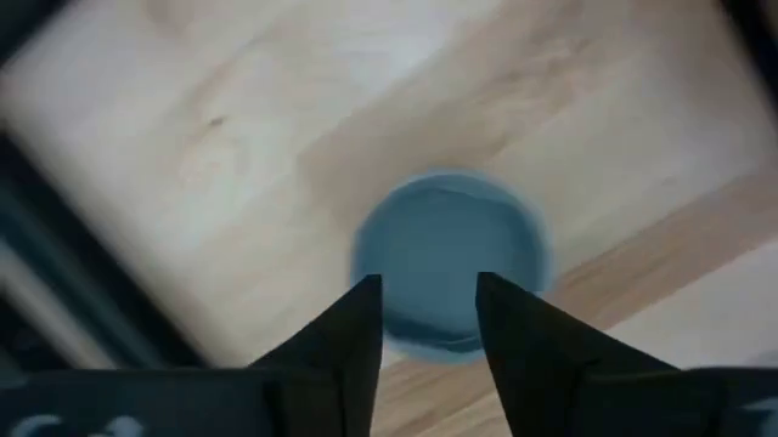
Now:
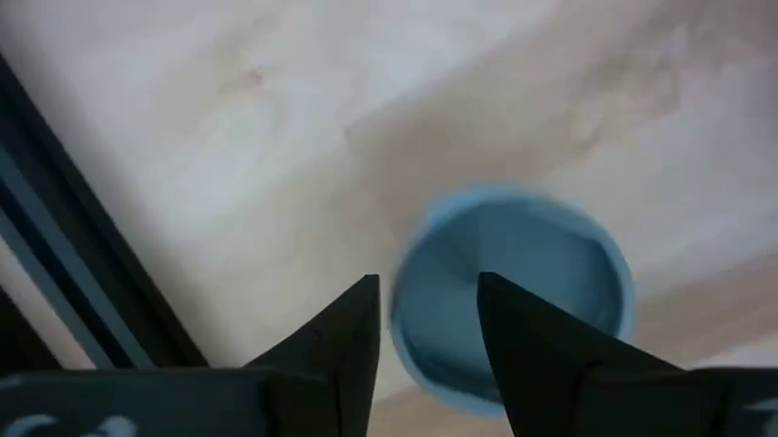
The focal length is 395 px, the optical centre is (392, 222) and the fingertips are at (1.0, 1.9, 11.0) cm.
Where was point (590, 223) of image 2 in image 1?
[513, 205]
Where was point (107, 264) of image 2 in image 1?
[123, 290]
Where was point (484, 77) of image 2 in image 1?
[411, 93]
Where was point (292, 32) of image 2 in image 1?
[243, 82]
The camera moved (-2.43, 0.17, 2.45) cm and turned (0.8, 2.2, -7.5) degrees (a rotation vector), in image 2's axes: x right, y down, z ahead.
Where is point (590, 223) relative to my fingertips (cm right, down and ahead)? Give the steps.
Match in image 1: (513, 205)
Lens distortion: small
Without the rotation = (513, 205) rotated by (-0.8, -2.2, 7.5) degrees = (497, 225)
Disparity in x = 497 − 590 = -93 px
Pixels from centre = 497 − 392 = 105 px
Depth = (focal length × move right − pixels from centre × move ahead) / disparity = (395 × (-2.43) − 105 × 2.45) / (-93) = (-959.85 − 257.25) / (-93) = -1217.1 / (-93) = 13.1 cm
Right of the camera = (x − centre x) × depth / focal length = (590 − 392) × 13.1 / 395 = 6.6 cm
Down from the camera = (y − centre y) × depth / focal length = (223 − 222) × 13.1 / 395 = 0.0 cm
Offset = (right, down, depth) − fingertips = (6.6, 0.0, 13.1) − (1.0, 1.9, 11.0) = (5.6, -1.9, 2.1) cm
Is that point where the fingertips would close? no
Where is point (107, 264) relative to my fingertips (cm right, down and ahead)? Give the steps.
Match in image 1: (123, 290)
Lens distortion: small
Without the rotation = (123, 290) rotated by (-0.8, -2.2, 7.5) degrees = (92, 260)
Disparity in x = 92 − 107 = -15 px
Pixels from centre = 92 − 392 = -300 px
Depth = (focal length × move right − pixels from centre × move ahead) / disparity = (395 × (-2.43) − (-300) × 2.45) / (-15) = (-959.85 − (-735)) / (-15) = -224.85 / (-15) = 15.0 cm
Right of the camera ≈ -11.0 cm
Down from the camera ≈ 1.6 cm
Offset = (right, down, depth) − fingertips = (-11.0, 1.6, 15.0) − (1.0, 1.9, 11.0) = (-12.0, -0.3, 4.0) cm
Is that point where the fingertips would close? no
